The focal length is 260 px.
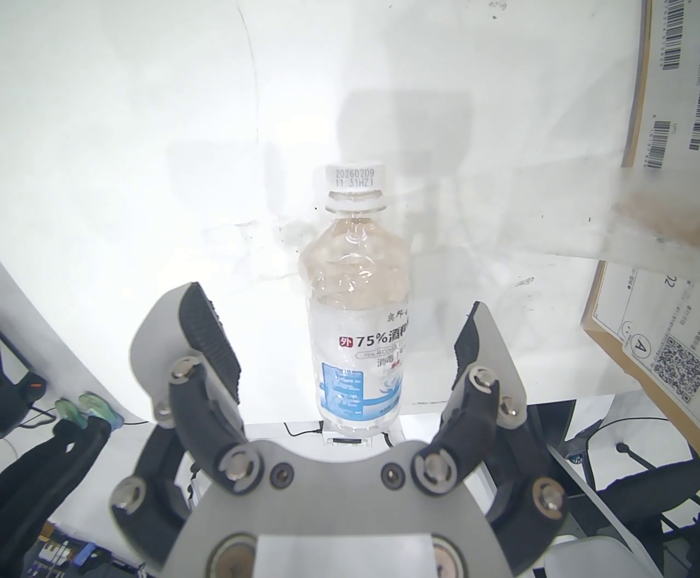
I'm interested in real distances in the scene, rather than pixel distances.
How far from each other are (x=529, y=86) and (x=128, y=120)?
231 millimetres

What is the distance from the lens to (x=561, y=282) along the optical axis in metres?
0.185

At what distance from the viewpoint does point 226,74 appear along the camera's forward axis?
0.445ft

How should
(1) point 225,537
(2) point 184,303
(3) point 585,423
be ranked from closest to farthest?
1. (1) point 225,537
2. (2) point 184,303
3. (3) point 585,423

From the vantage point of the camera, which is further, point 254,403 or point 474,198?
point 254,403

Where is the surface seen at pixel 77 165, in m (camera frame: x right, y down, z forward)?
(-0.180, -0.087, 0.165)

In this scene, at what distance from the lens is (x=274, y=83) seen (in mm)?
137

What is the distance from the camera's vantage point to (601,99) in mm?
126

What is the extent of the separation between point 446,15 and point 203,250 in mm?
201

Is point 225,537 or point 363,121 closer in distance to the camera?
point 225,537

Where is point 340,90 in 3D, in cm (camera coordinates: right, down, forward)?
(0.0, -10.9, 13.6)

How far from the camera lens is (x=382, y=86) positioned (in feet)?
0.440

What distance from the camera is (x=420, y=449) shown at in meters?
0.063

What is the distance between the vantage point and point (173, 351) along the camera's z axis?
0.086 metres

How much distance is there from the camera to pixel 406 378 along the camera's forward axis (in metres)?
0.248

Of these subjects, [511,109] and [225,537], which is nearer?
[225,537]

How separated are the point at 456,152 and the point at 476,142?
0.45 inches

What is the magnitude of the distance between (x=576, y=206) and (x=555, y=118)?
0.056 m

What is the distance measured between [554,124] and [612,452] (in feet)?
6.822

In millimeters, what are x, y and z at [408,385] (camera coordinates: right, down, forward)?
(66, 90, 252)

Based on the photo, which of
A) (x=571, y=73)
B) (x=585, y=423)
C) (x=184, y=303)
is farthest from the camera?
(x=585, y=423)

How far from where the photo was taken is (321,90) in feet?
0.450

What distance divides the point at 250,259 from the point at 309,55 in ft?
0.422
